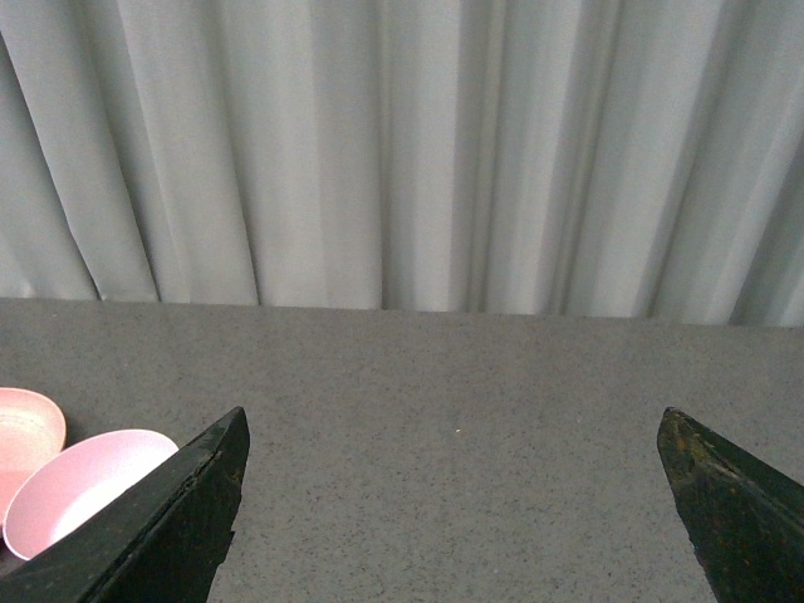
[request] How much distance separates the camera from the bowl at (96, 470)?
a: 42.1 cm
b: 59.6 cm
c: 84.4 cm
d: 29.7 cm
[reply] a
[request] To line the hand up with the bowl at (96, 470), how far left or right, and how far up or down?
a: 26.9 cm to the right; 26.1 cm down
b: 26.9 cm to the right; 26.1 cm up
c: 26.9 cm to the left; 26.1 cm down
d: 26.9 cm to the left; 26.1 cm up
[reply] c
